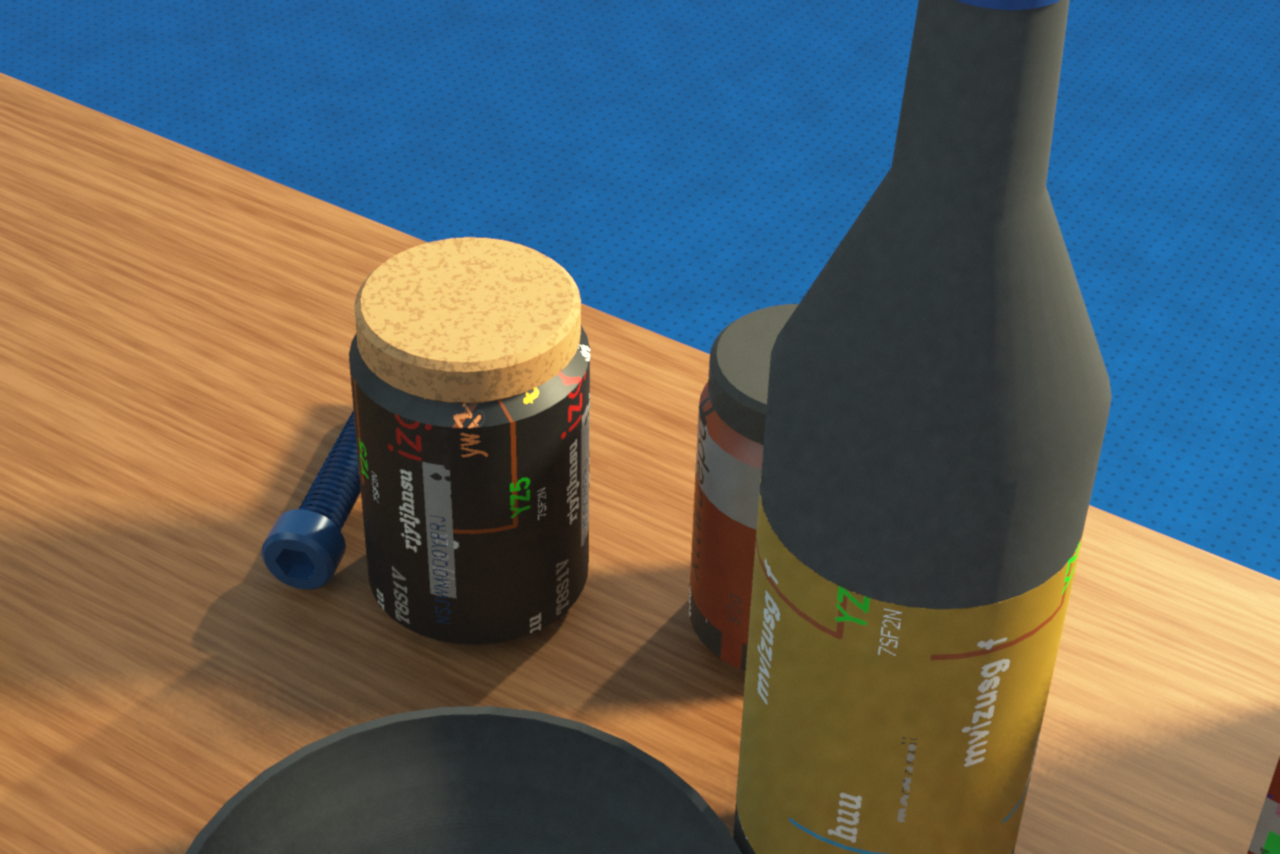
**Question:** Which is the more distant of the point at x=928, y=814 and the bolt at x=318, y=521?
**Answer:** the bolt at x=318, y=521

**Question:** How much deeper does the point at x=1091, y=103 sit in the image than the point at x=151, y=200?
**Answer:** 1.893 m

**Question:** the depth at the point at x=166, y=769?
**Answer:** 0.599 m

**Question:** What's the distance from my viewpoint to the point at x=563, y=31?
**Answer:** 2.853 m

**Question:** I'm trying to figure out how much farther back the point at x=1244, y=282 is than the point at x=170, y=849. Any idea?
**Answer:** 1.833 m

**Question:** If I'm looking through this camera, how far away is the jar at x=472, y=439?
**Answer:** 0.580 m

